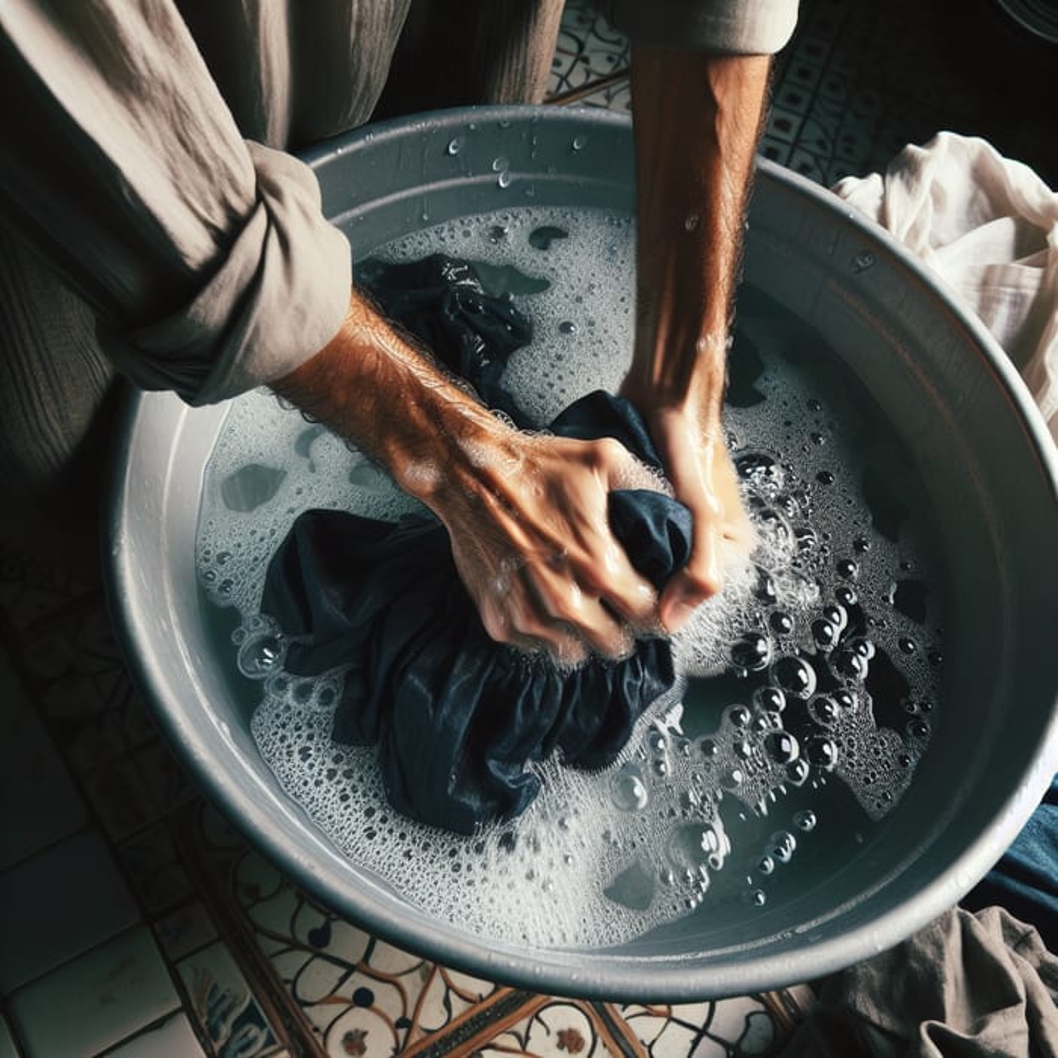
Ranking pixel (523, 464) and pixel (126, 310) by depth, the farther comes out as pixel (523, 464).
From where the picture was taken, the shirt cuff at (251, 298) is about 84.2 cm away.
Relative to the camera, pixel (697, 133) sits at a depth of 102.2 cm.
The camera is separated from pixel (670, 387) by 109.2 cm.
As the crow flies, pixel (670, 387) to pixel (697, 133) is 17.4 cm.
